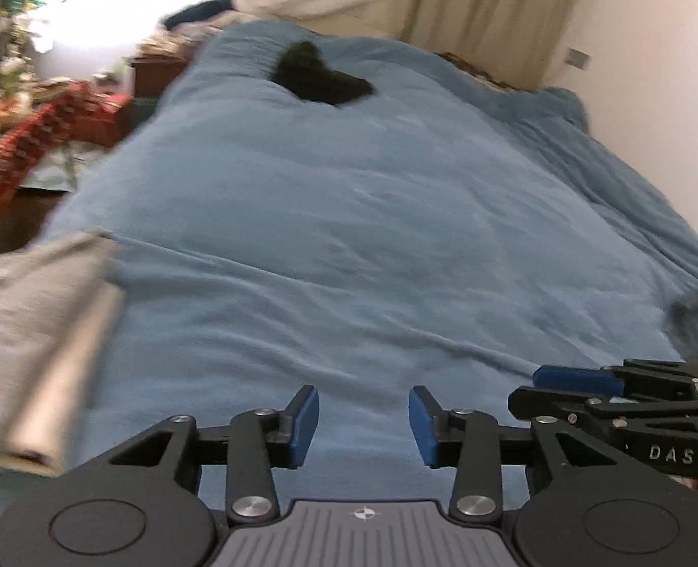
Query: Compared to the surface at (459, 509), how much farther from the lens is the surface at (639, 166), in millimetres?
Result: 1202
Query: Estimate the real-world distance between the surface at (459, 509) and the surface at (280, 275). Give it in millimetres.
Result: 424
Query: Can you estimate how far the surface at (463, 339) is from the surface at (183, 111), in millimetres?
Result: 804
